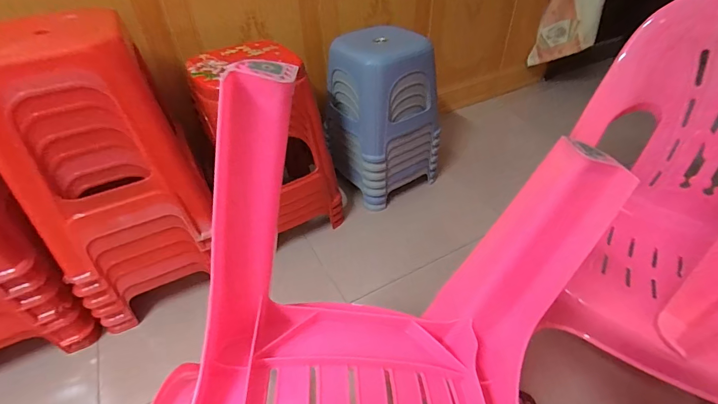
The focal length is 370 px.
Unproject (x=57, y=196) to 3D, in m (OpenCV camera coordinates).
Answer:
(-0.576, -0.011, 0.708)

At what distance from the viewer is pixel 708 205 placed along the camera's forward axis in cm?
72.7

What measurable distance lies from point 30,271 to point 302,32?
35.74 inches

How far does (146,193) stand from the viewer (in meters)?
0.830

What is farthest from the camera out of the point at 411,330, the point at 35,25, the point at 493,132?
the point at 493,132

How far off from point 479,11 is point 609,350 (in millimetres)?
1378

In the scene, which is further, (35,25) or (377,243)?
(377,243)

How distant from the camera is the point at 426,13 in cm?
131.0

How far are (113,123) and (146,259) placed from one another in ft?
1.157

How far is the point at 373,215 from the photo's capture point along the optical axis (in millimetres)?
1217

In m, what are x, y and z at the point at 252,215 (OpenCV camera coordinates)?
(-0.100, 0.013, 0.349)

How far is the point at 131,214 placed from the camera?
826 mm

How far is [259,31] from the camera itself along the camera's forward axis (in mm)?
1087

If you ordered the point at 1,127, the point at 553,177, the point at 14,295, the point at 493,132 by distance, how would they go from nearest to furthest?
the point at 553,177 < the point at 1,127 < the point at 14,295 < the point at 493,132

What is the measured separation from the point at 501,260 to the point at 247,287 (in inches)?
11.57

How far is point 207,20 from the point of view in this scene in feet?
3.344

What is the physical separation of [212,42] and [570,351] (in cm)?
119.4

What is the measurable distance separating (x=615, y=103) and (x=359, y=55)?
0.608m

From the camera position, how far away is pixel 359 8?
1.200 metres

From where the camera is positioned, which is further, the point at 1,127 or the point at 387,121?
the point at 387,121

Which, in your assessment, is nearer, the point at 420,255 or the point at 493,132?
the point at 420,255

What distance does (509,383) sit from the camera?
440 mm

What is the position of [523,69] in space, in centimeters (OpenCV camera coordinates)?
(77.9, -62.8, 175.2)
